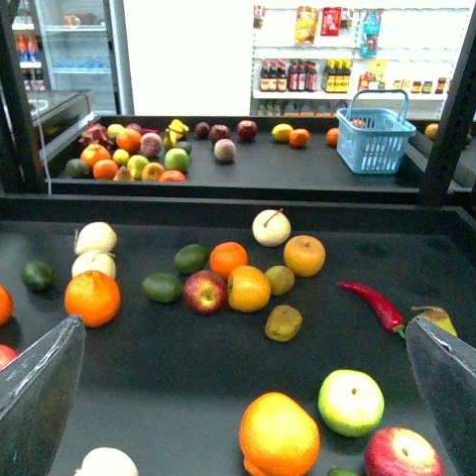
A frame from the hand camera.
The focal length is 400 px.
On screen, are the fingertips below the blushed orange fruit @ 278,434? No.
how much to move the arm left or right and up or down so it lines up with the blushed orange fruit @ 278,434 70 mm right, then 354 mm down.
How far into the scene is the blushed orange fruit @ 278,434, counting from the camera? 458 mm.
